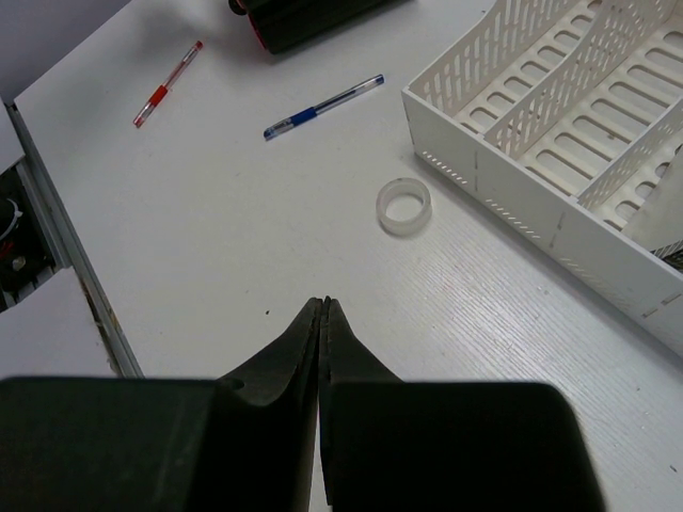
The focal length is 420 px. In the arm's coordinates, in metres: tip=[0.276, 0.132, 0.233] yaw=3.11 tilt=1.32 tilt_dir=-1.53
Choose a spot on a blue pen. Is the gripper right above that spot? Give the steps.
Blue pen: pixel (285, 125)
Where the gripper would land: (406, 388)
Gap right in the picture: about -0.120 m
Gap up in the picture: about 0.294 m
Picture right, in the arm's axes = (cos(yaw), sin(yaw)) = (cos(3.11), sin(3.11)) = (-1.000, 0.032)
Picture up, in the arm's axes = (-sin(yaw), cos(yaw)) = (-0.032, -1.000)
Move = gap right * picture right + gap up * picture up = -0.120 * (-1.000, 0.032) + 0.294 * (-0.032, -1.000) = (0.111, -0.298) m
Target = tip + move = (0.276, 0.132) + (0.111, -0.298) = (0.387, -0.166) m
Distance to move = sqrt(0.111^2 + (-0.298)^2) = 0.318 m
Lined up (within 0.02 m)? 0.318 >= 0.02, so no
